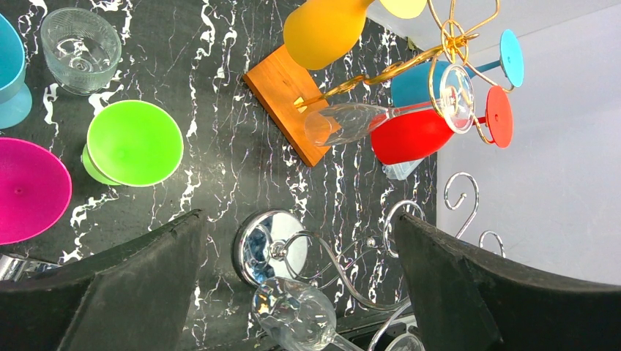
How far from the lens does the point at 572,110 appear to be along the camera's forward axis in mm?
715

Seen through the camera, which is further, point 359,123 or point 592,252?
point 592,252

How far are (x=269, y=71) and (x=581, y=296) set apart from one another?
1.857 feet

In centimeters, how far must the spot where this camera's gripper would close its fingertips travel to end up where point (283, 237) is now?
43.1

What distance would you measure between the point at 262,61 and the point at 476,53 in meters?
0.68

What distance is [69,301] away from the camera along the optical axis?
6.2cm

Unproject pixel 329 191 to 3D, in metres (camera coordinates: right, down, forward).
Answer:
(0.053, 0.028, 0.669)

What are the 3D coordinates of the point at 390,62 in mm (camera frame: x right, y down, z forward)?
(223, -301, 818)

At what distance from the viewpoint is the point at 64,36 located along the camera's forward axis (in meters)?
0.34

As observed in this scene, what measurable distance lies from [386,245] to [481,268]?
72.0 cm

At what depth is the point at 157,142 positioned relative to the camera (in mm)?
337

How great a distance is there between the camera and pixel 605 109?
671 millimetres

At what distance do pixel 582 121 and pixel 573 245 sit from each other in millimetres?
276

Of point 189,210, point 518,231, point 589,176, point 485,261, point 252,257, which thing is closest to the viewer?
point 485,261

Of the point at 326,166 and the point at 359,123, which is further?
the point at 326,166

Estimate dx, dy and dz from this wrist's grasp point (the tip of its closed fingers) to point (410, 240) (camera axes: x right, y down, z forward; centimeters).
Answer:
(4.5, 0.7, -2.1)

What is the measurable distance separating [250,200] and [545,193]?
0.69 metres

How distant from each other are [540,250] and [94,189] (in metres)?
0.90

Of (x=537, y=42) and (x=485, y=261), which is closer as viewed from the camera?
(x=485, y=261)

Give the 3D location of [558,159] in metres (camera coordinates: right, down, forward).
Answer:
(0.589, -0.044, 0.726)

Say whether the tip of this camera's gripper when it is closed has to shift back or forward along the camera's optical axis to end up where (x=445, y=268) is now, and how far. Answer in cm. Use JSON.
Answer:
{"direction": "back", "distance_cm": 5.2}

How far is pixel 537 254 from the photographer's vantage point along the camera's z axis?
737 mm

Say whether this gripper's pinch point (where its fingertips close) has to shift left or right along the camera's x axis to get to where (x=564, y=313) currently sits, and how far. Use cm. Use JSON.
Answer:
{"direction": "right", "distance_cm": 4.7}

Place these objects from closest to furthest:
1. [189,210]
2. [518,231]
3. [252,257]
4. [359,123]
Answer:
[359,123] → [189,210] → [252,257] → [518,231]

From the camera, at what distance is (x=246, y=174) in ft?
1.81

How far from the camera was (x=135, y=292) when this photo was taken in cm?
8.7

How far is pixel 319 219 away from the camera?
0.65m
